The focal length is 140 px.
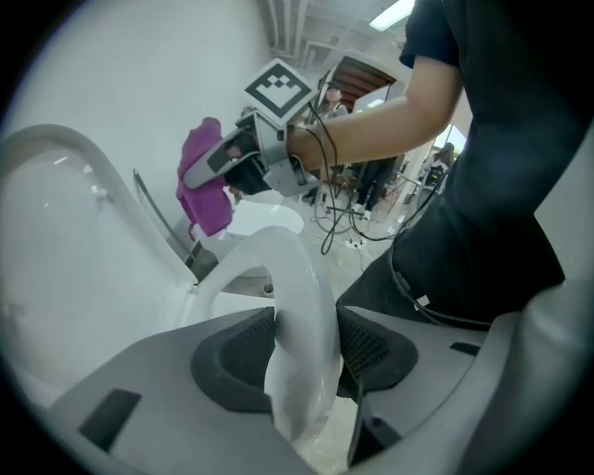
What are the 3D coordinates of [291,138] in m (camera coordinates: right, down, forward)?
(-0.013, -0.131, 0.165)

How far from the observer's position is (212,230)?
19.0 centimetres

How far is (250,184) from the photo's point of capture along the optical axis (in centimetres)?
19.6

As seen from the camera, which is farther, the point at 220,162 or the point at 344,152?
the point at 344,152

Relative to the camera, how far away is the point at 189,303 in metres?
0.356

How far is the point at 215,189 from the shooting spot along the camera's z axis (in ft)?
0.570

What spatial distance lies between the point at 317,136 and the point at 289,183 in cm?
8.3

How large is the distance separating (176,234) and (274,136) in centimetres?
98.6

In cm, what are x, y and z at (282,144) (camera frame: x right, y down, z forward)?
(-2.1, -10.3, 13.9)

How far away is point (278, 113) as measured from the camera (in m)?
0.118

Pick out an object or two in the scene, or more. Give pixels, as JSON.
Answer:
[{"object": "seat", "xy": [302, 277]}]

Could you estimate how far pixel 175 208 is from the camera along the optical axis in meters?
0.696

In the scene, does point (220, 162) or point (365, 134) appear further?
point (365, 134)

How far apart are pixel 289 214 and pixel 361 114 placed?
818mm

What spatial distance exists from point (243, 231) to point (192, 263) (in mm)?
627

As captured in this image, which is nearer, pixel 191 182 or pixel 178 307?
pixel 191 182

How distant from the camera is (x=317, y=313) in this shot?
81 mm

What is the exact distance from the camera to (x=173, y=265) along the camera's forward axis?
1.134 feet
